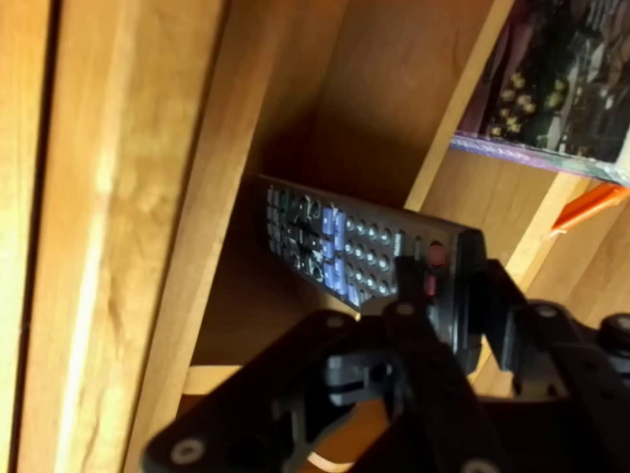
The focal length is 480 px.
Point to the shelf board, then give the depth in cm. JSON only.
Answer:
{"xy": [438, 144], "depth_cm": 21.0}

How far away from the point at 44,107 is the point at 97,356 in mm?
67

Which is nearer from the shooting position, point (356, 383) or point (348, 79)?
point (356, 383)

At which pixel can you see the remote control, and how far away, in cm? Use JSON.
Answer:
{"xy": [355, 247], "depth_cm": 20.9}

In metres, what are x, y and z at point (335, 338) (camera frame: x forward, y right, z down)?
(0.113, 0.005, 0.024)

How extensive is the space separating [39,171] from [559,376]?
14.1 cm

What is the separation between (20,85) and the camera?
12.6 cm

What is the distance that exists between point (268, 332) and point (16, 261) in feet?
0.470

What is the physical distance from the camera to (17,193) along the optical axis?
0.139 metres

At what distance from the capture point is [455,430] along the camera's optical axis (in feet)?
0.245

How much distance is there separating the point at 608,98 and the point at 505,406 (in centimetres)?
15.8

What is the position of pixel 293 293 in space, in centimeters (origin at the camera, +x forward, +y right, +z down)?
(30.7, -1.3, 3.6)

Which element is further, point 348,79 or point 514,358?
point 348,79

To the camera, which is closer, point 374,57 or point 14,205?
point 14,205

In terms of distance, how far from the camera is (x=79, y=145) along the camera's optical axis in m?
0.118

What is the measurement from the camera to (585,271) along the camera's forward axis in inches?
15.53

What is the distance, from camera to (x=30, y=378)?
16.4 centimetres

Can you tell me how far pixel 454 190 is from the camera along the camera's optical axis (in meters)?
0.312

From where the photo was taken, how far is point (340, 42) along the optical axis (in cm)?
30.8
